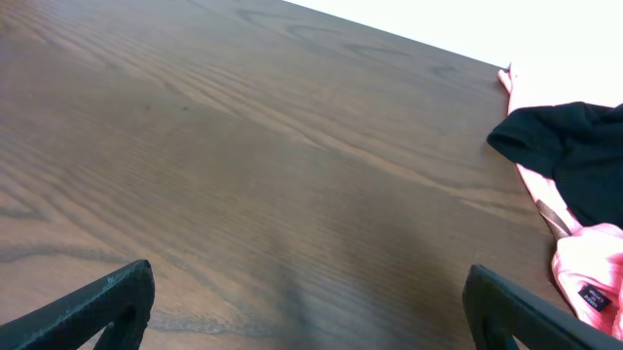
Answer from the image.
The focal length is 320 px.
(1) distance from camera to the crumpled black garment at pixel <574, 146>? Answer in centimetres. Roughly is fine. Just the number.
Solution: 33
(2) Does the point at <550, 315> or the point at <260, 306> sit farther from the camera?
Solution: point at <260, 306>
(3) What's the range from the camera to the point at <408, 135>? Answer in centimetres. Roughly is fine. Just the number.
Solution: 37
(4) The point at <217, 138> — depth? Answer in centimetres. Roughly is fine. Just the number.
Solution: 32
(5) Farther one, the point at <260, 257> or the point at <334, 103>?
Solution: point at <334, 103>
